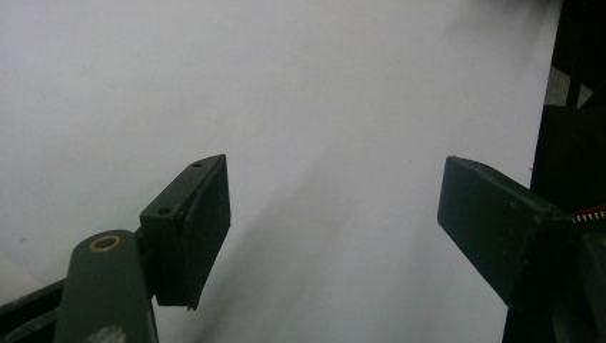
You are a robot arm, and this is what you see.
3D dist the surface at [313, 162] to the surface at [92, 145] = 10 cm
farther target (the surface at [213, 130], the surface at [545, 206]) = the surface at [213, 130]
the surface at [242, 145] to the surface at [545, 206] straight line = 12 cm
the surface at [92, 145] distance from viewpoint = 14 cm
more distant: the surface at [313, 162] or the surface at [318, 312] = the surface at [313, 162]
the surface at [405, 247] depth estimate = 15 cm
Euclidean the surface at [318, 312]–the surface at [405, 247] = 5 cm
